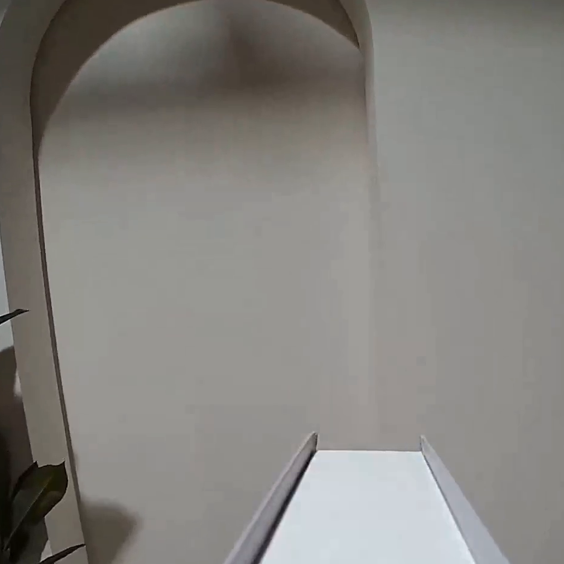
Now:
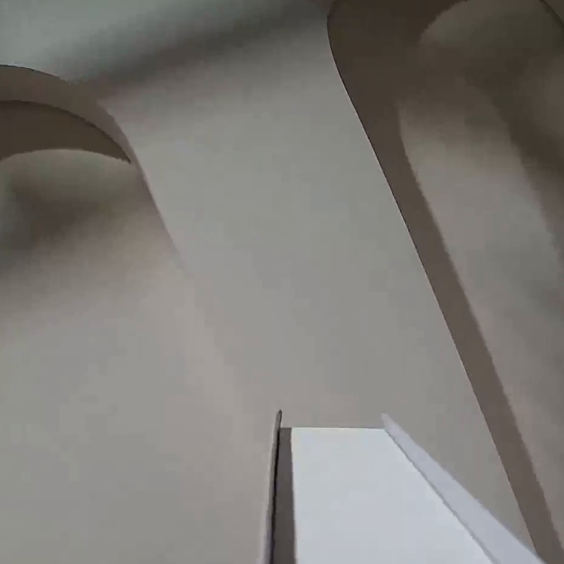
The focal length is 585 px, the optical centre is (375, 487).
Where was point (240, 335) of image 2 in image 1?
[402, 263]
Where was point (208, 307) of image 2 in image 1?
[383, 222]
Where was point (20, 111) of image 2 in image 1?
out of view
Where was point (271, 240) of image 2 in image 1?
[470, 180]
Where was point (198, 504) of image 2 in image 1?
[292, 407]
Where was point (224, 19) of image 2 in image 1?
out of view
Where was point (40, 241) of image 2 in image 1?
[240, 93]
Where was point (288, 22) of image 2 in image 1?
out of view
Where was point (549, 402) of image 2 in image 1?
out of view
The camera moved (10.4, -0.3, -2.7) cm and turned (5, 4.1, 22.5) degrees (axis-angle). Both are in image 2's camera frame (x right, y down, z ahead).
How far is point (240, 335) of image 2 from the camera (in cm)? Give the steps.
In image 1: (402, 263)
Lens distortion: small
Corrected for the turn = (402, 263) rotated by (-5, -4.1, -22.5) degrees = (285, 332)
Disparity in x = 285 − 240 = 45 px
Pixels from centre = 285 − 375 = -90 px
Depth = (focal length × move right − pixels from centre × move ahead) ÷ disparity = (585 × 10.4 − (-90) × (-2.7)) ÷ 45 = (6084 − 243) ÷ 45 = 5841 ÷ 45 = 129.8 cm
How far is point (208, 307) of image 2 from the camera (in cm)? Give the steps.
In image 1: (383, 222)
Lens distortion: small
Corrected for the turn = (383, 222) rotated by (-5, -4.1, -22.5) degrees = (253, 303)
Disparity in x = 253 − 208 = 45 px
Pixels from centre = 253 − 375 = -122 px
Depth = (focal length × move right − pixels from centre × move ahead) ÷ disparity = (585 × 10.4 − (-122) × (-2.7)) ÷ 45 = (6084 − 329.4) ÷ 45 = 5754.6 ÷ 45 = 127.9 cm
